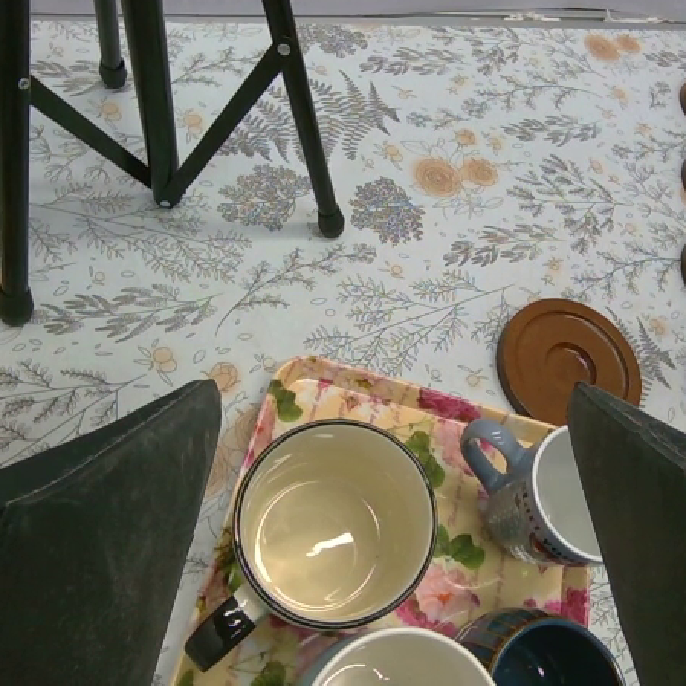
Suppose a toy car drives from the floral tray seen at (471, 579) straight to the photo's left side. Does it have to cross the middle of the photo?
yes
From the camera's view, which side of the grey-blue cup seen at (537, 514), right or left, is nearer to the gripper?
left
